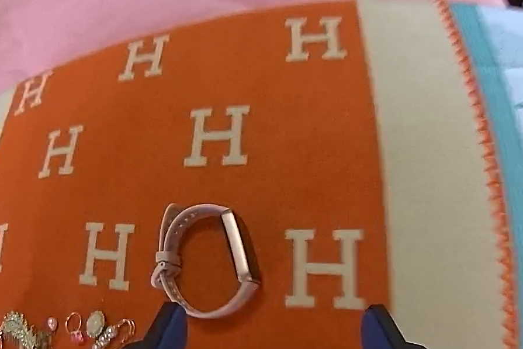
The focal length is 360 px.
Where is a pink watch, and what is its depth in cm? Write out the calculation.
Location: (176, 221)
Edges: (198, 317), (219, 205)
Apparent size = √((219 − 198)² + (317 − 205)²) = 114 px
Actual size ≈ 6.4 cm
Depth = focal length × actual size ÷ apparent size = 360 × 6.4 ÷ 114 = 20.2 cm
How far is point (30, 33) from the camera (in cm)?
58.2
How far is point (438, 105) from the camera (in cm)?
20.5
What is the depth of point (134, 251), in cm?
21.5
